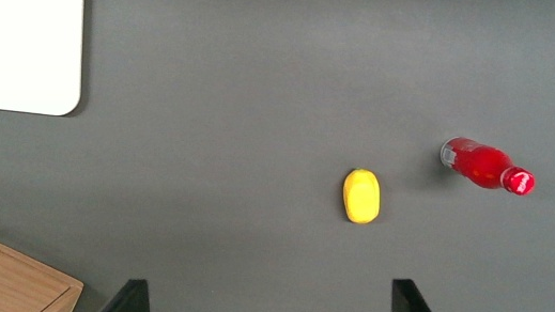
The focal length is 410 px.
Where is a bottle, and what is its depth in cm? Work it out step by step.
Location: (482, 164)
Opposite edges: (478, 185), (496, 149)
Span in pixels = sqrt((496 - 478)**2 + (185 - 149)**2) = 40 px
Real span ~ 5.0 cm
Depth = focal length * real span / span in pixels = 410 * 5.0 / 40 = 51.2 cm
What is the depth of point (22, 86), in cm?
59.4
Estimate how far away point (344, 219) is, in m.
0.625
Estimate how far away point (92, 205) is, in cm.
62.2
